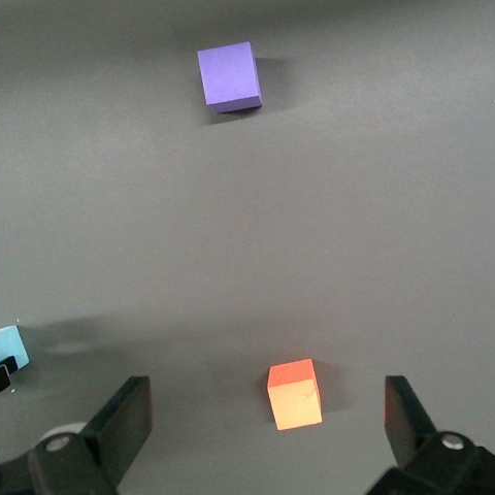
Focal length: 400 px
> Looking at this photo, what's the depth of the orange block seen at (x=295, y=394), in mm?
522
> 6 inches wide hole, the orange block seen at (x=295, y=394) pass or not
yes
